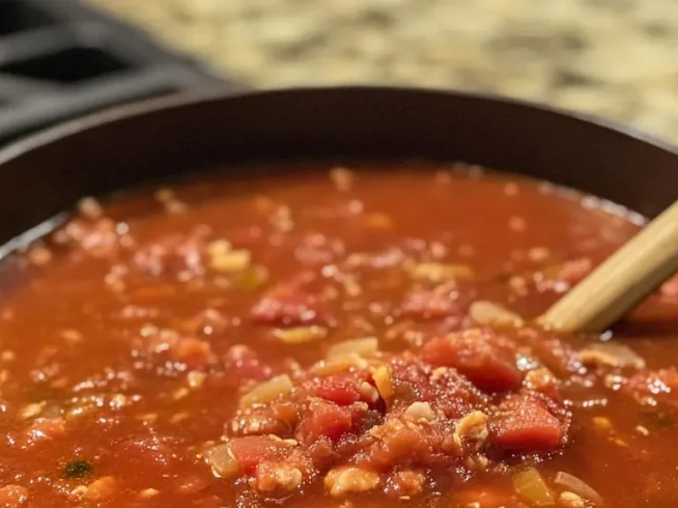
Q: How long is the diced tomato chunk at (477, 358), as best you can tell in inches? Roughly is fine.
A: roughly 1 inch
